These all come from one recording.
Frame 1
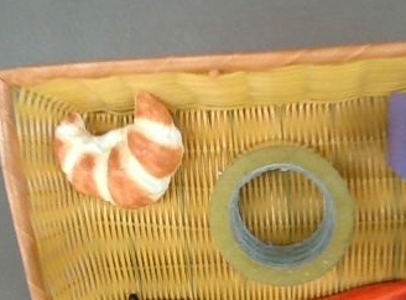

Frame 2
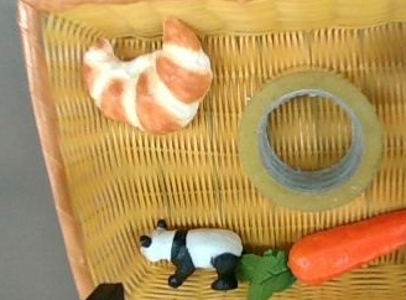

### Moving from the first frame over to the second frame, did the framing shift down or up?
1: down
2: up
1

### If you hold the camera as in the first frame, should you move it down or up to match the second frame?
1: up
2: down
2

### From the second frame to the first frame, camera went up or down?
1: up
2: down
1

